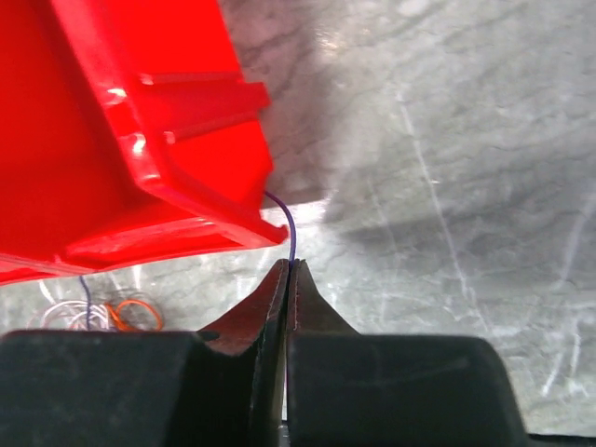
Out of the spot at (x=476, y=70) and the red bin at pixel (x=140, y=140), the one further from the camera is the spot at (x=476, y=70).
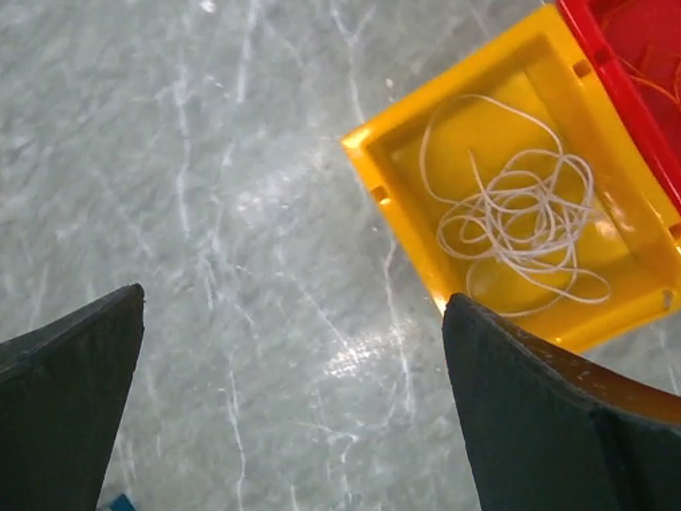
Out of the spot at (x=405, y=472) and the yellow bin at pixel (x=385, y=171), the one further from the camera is the spot at (x=405, y=472).
